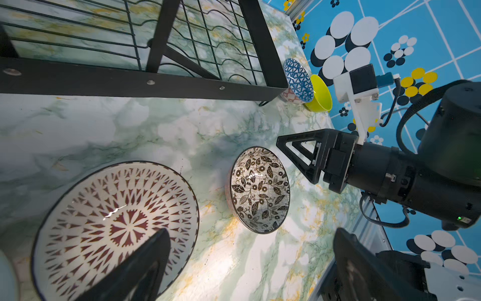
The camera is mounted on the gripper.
To bring the tool in line with the geometric bowl seen at x=103, y=221, nudge it left.
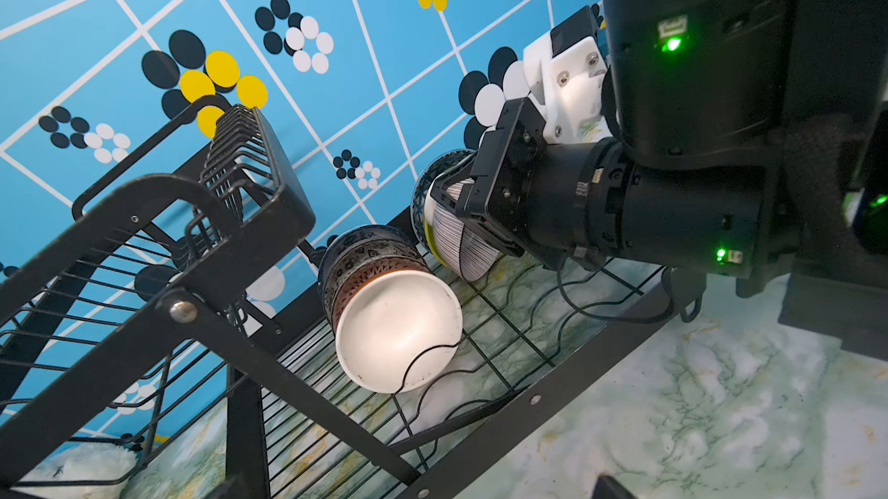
To bring the tool in line with the ribbed bowl seen at x=458, y=244, nudge it right.
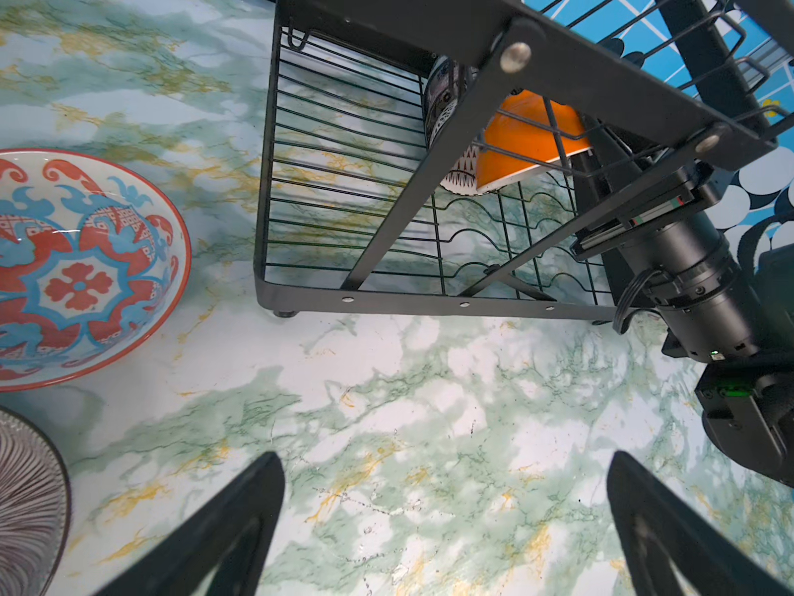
To bring the tool in line with the dish rack seen at x=411, y=306, nudge it left.
